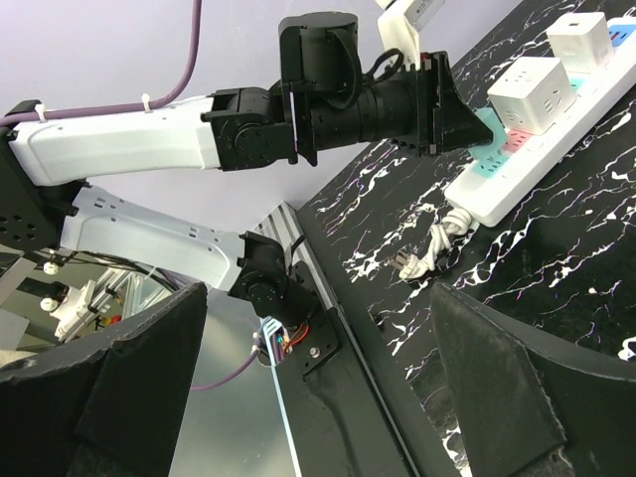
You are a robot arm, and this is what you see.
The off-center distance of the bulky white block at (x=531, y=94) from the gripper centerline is 228 millimetres to the right.
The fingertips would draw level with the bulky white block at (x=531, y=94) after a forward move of 306 millimetres.
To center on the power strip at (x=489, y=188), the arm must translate right.
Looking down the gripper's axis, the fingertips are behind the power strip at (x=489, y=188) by 262 millimetres.
